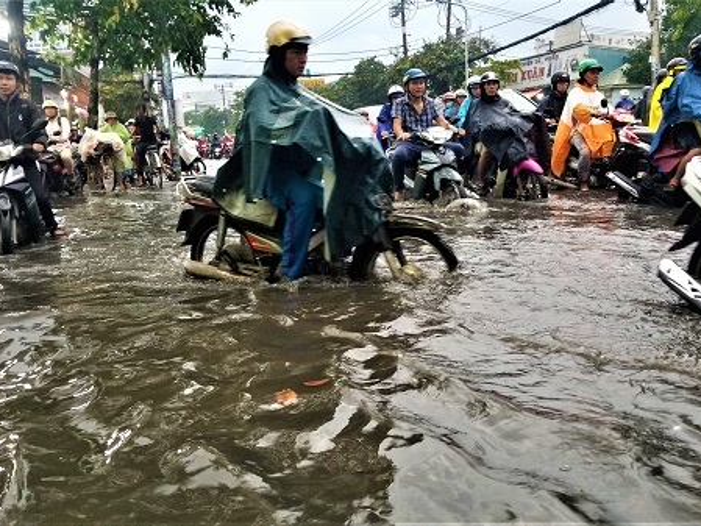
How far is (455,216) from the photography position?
7446 millimetres

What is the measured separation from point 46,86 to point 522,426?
1116 inches

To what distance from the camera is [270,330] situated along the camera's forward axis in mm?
3359

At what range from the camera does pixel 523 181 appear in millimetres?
8977

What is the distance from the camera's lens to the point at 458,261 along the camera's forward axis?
15.4 feet

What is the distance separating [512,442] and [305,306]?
2.00 meters

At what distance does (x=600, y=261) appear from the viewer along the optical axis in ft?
15.5

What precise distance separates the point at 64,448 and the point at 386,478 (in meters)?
0.99

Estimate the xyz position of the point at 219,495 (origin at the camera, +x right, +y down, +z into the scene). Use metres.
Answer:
(-0.33, 0.59, 1.76)

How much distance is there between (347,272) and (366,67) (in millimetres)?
48257

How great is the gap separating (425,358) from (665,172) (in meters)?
5.80

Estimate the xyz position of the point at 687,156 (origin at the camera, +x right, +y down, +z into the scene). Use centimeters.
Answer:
(338, -106, 703)

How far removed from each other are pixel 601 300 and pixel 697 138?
163 inches

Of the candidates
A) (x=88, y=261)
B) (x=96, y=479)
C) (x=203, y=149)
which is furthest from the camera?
(x=203, y=149)

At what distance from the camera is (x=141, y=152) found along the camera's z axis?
15.3m

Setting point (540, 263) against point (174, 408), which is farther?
point (540, 263)

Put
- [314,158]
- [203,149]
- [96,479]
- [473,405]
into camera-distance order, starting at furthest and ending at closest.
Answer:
[203,149]
[314,158]
[473,405]
[96,479]

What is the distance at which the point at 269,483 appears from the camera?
1808mm

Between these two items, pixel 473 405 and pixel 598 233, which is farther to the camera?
pixel 598 233

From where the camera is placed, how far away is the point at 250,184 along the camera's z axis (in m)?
4.19

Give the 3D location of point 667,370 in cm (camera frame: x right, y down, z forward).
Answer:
(116, 39, 256)

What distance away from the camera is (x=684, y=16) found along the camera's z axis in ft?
36.7

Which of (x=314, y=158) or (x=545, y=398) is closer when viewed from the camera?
(x=545, y=398)
